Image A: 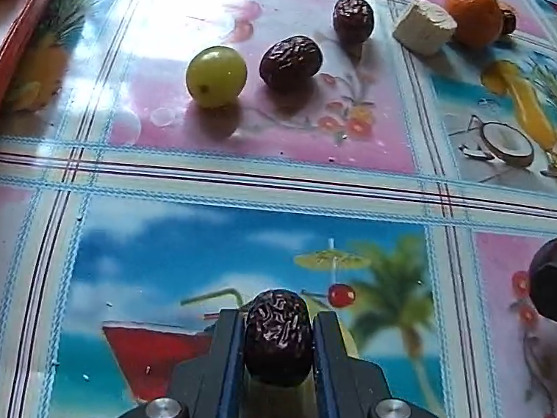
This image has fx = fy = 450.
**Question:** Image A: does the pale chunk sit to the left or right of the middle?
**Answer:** right

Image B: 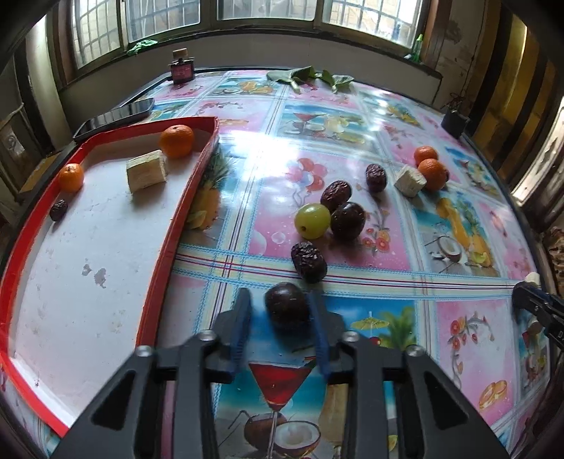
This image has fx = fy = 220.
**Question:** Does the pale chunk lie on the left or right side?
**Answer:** left

